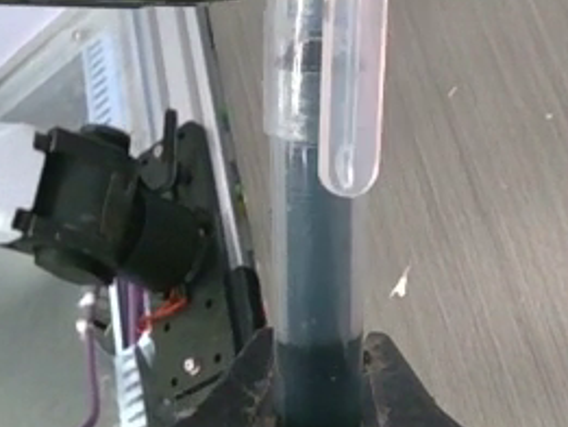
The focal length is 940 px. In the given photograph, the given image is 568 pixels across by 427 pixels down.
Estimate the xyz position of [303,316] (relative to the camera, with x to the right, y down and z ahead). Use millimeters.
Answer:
(2, 11, 104)

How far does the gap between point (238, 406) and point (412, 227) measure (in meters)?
0.453

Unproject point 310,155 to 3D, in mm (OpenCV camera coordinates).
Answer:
(3, -6, 97)

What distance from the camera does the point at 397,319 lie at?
1.770 ft

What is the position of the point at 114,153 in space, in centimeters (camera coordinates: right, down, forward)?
(-10.1, -3.6, 57.2)

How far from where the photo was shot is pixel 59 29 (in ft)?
2.877

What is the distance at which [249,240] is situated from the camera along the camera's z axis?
25.34 inches

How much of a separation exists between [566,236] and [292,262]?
41.1 cm

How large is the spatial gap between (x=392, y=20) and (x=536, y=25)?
0.355ft

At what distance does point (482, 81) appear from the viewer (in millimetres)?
553

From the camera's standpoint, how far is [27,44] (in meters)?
0.905

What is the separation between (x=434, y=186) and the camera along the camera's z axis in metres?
0.553

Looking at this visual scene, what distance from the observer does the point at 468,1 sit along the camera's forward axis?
1.900 ft

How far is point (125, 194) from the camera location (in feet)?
1.886

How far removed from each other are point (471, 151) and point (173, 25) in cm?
32.1

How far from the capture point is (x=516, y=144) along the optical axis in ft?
1.719
